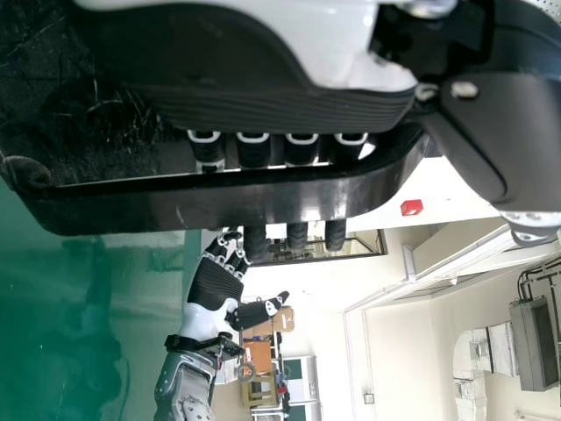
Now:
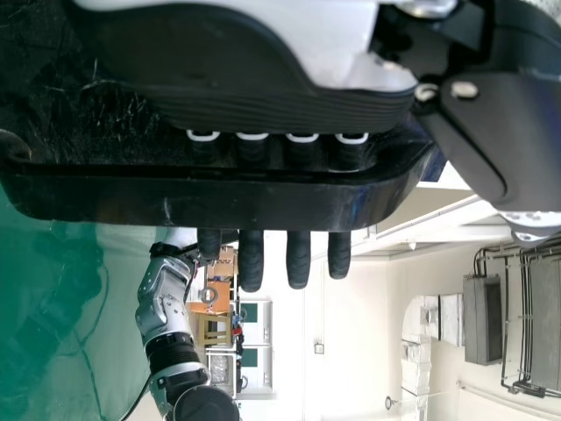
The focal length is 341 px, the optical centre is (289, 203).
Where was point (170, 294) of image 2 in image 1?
[191, 395]
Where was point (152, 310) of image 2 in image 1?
[172, 418]
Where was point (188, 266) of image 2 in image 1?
[210, 359]
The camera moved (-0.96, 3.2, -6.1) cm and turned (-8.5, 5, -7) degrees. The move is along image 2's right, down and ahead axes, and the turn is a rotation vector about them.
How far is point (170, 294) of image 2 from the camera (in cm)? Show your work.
Same point in image 1: (191, 395)
Lens distortion: too large to triangulate
Depth by eye: about 41.0 cm
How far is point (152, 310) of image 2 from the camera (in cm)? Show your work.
Same point in image 1: (172, 418)
Lens distortion: too large to triangulate
Depth by eye: about 38.1 cm
